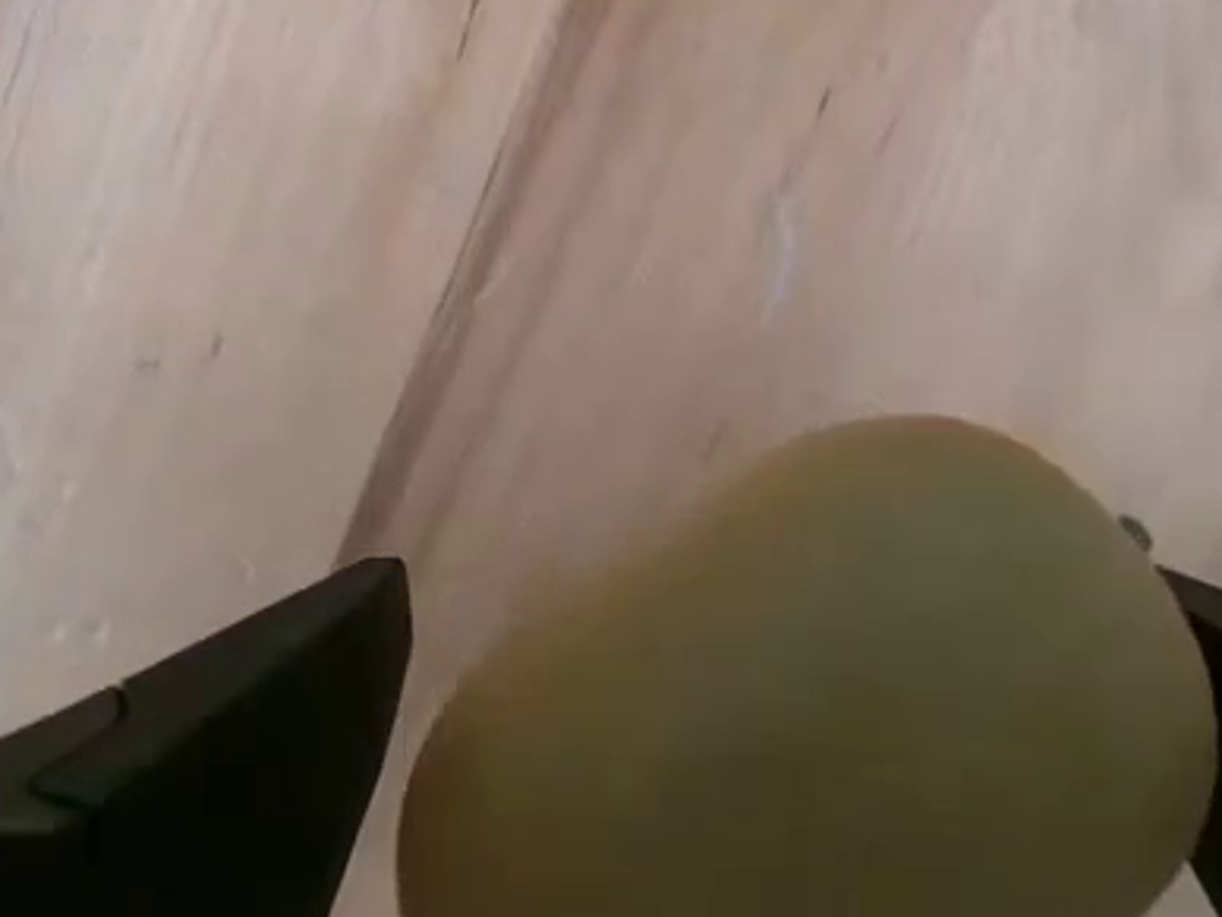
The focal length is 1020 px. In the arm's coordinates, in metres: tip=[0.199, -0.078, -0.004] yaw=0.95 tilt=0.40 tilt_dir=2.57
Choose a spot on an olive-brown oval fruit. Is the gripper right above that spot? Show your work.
Olive-brown oval fruit: at (823, 761)
Spot straight below the gripper: (760, 614)
Offset right in the image ≈ 0.003 m
Offset up in the image ≈ -0.008 m
Image right, in the arm's axes = (cos(yaw), sin(yaw)) = (cos(0.95), sin(0.95)) = (0.582, 0.813)
Image up, in the arm's axes = (-sin(yaw), cos(yaw)) = (-0.813, 0.582)
Move = offset right × image right + offset up × image up = 0.003 × (0.582, 0.813) + (-0.008) × (-0.813, 0.582) = (0.008, -0.002) m
New position = tip + move = (0.199, -0.078) + (0.008, -0.002) = (0.207, -0.080) m
Distance to move = √(0.008² + (-0.002)²) = 0.008 m
Lined up (within 0.02 m)? 0.008 < 0.02, so yes
